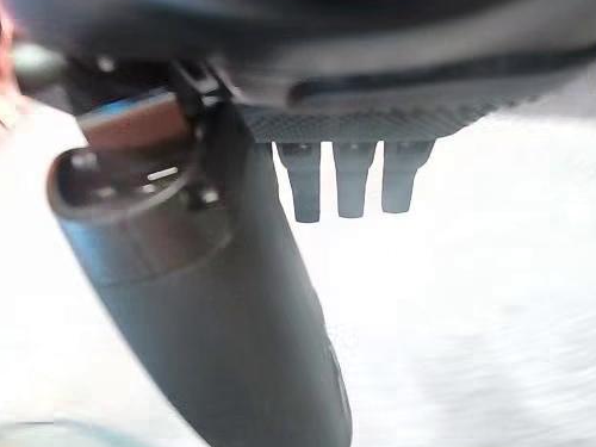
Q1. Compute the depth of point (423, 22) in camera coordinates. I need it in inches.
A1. Estimated at 1.7 inches.

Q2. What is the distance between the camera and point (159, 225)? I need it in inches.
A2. Around 2.0 inches.

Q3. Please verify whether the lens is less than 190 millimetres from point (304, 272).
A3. Yes.

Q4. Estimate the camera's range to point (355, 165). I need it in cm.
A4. It's 10.6 centimetres away.

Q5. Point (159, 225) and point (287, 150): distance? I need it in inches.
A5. About 2.2 inches.

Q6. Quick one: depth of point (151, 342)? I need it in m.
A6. About 0.061 metres.

